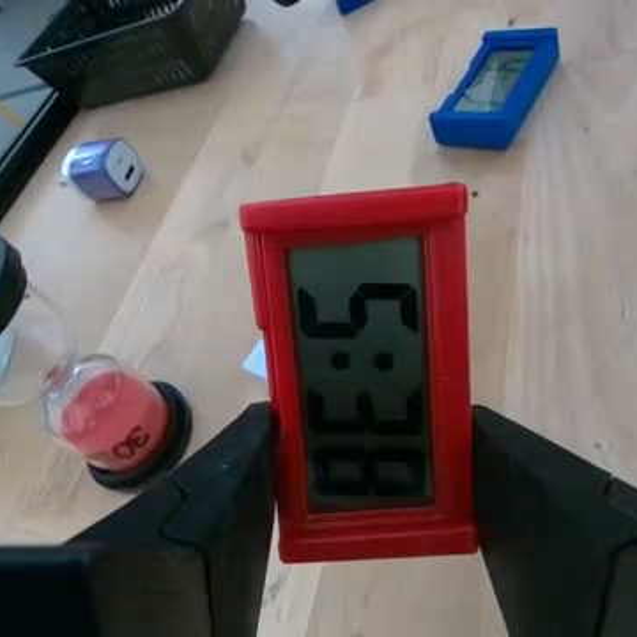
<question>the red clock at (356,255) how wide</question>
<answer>30 millimeters.</answer>
